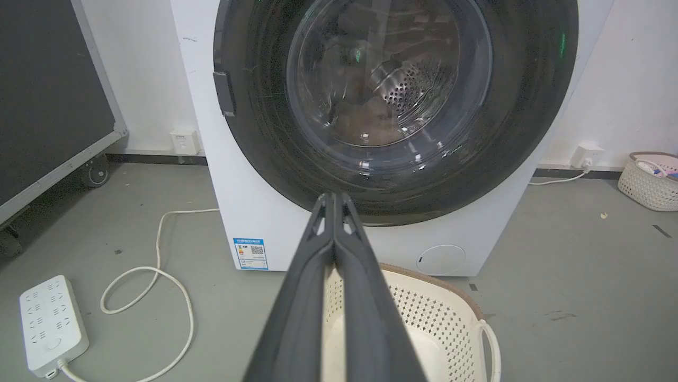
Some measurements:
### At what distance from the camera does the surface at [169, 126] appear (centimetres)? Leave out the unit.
102.2

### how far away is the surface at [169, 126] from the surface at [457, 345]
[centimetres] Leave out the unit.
118.3

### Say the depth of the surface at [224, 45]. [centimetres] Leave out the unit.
33.9

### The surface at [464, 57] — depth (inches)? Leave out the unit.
15.1

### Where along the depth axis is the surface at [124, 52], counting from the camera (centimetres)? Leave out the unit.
86.3

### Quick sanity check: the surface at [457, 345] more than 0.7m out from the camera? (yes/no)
no

